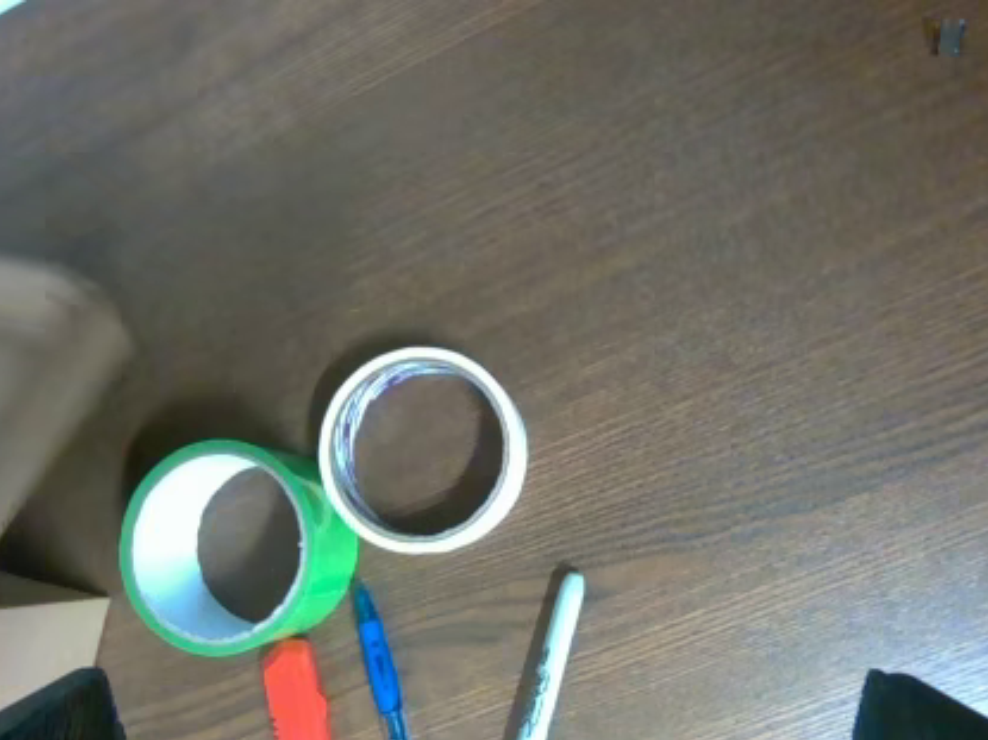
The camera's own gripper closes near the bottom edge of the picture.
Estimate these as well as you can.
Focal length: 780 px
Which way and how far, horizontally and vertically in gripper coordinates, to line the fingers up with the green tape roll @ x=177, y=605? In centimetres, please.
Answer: 14.1 left; 14.1 down
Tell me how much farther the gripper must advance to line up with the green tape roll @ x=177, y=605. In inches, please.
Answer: 8.0
